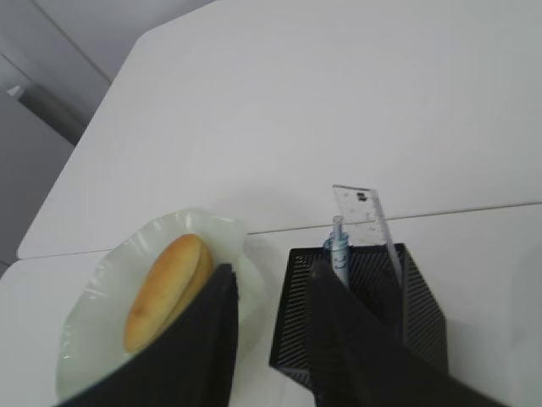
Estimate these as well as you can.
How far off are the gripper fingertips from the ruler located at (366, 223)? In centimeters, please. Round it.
My estimate: 12 centimeters.
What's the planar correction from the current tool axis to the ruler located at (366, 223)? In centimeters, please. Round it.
It's 5 centimeters right and 4 centimeters down.
